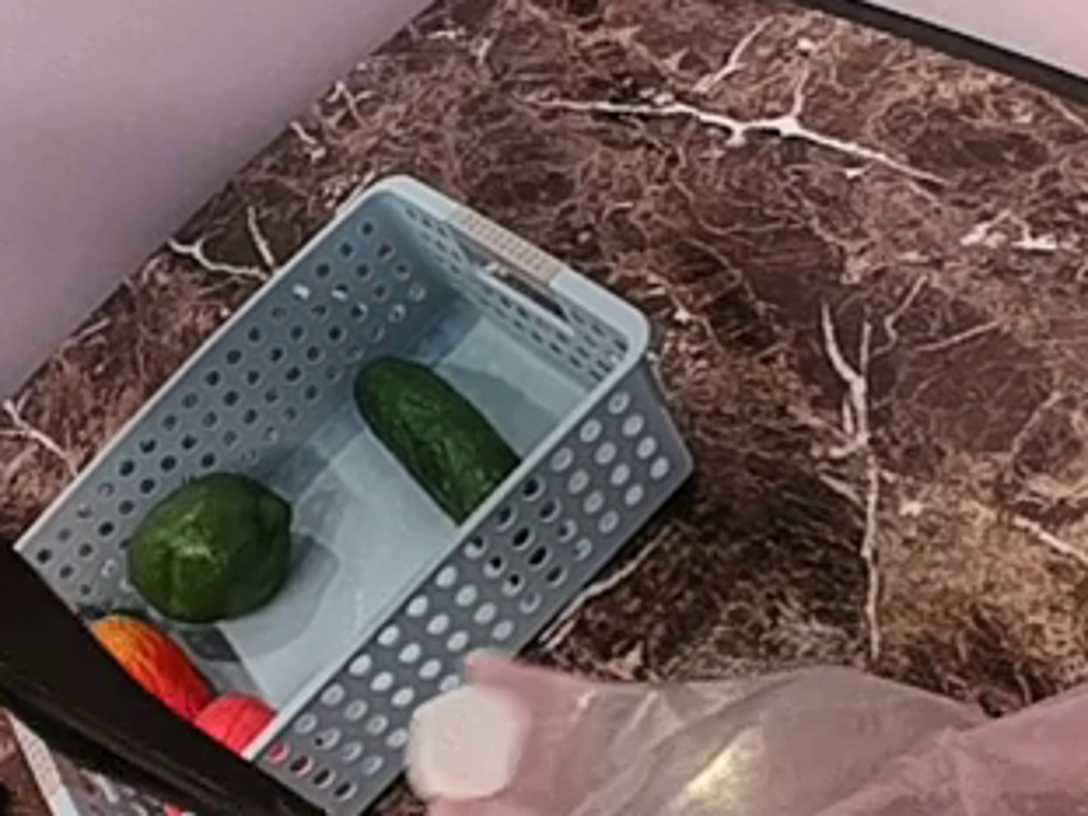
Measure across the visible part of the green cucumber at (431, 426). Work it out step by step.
Physical size ≈ 4.0 cm
Edges: (398, 460), (462, 396)
Apparent size = √((462 - 398)² + (460 - 396)²) = 91 px
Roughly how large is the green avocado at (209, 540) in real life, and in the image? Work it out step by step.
Physical size ≈ 6.5 cm
Edges: (209, 478), (209, 621)
Apparent size = 621 - 478 = 143 px
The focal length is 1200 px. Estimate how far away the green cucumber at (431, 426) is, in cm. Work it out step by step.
Distance = focal length × physical size / apparent size = 1200 × 4.0 / 91 = 52.7 cm
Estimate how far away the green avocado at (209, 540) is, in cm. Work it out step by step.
Distance = focal length × physical size / apparent size = 1200 × 6.5 / 143 = 54.5 cm
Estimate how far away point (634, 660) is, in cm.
46.3
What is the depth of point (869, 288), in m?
0.512
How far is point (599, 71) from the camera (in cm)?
67.7
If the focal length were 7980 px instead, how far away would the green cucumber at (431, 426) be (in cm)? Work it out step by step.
Distance = focal length × physical size / apparent size = 7980 × 4.0 / 91 = 350.8 cm
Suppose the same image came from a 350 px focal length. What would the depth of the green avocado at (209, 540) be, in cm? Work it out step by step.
Distance = focal length × physical size / apparent size = 350 × 6.5 / 143 = 15.9 cm
